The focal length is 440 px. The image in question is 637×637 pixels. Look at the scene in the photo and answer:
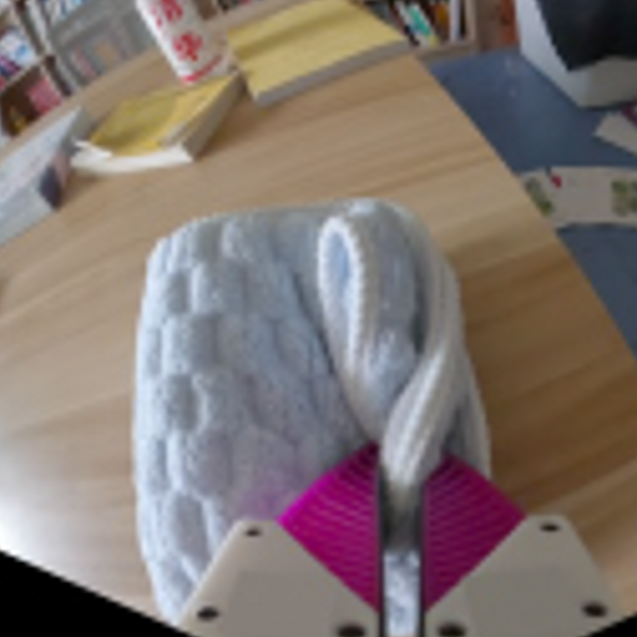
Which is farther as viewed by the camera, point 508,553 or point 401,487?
point 401,487

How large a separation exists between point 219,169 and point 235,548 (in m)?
0.364

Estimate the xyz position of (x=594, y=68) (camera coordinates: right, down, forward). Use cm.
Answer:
(92.5, -86.0, 112.4)

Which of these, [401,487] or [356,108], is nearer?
[401,487]

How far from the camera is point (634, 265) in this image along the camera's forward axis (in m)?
0.944

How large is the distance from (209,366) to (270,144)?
29.9 cm

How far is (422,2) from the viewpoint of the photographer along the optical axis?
1525 millimetres

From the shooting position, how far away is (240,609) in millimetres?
74

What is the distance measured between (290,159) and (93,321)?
22.1cm

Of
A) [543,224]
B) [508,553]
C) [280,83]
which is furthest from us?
[280,83]

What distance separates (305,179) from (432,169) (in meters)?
0.102

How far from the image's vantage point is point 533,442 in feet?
0.637

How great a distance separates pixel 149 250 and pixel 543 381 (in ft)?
1.049

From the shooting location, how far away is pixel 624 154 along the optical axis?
3.676 feet

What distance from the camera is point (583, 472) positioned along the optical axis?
17.7 cm

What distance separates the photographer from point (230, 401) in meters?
0.144

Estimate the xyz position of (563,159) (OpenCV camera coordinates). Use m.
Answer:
(0.775, -0.506, 1.194)

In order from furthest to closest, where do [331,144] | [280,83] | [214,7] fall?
1. [214,7]
2. [280,83]
3. [331,144]

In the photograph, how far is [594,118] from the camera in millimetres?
1240

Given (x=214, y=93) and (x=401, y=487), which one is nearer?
(x=401, y=487)

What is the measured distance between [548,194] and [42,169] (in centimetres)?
125.7

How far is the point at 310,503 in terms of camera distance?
0.115 metres

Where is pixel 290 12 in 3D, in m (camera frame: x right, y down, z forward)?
(-0.061, -0.457, 0.555)
